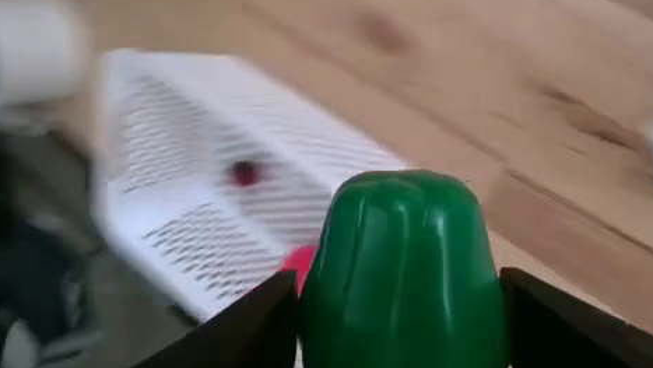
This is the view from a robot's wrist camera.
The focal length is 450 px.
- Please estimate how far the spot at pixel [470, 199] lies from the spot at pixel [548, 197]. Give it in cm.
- My estimate is 17.6 centimetres.
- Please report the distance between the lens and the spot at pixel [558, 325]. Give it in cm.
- 7.4 centimetres.
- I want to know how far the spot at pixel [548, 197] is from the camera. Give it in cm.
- The depth is 24.0 centimetres.
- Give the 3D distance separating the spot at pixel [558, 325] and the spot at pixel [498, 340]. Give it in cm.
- roughly 1.7 centimetres
